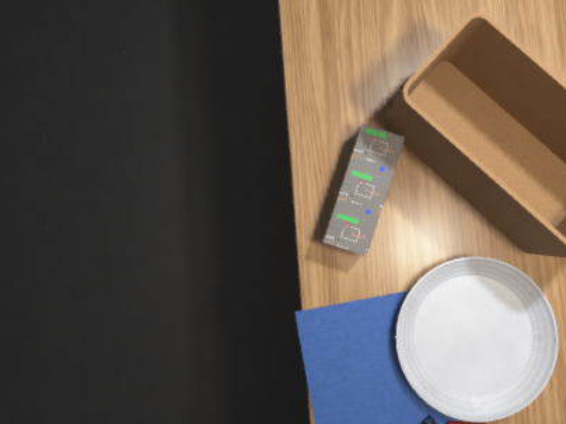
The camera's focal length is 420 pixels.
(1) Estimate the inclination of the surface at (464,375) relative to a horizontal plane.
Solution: 0°
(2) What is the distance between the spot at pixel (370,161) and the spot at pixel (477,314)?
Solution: 31.9 centimeters
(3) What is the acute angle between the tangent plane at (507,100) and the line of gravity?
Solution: 0°
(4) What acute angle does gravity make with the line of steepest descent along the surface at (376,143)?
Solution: 90°
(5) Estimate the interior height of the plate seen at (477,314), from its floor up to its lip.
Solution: 2.0 centimeters
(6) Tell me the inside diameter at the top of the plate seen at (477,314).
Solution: 26.0 centimeters
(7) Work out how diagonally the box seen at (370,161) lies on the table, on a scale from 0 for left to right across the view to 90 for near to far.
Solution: 71°
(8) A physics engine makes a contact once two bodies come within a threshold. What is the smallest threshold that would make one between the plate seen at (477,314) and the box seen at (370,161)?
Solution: 9.6 centimeters
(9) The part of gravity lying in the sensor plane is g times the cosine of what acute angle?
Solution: 85°
